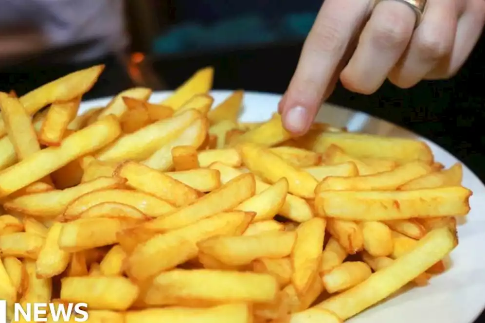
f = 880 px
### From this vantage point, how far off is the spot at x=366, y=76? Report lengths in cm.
44.7

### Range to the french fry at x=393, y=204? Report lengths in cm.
41.5

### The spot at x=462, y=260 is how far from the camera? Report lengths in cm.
42.9

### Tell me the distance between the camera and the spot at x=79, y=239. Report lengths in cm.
38.5

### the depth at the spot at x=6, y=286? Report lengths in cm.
39.7

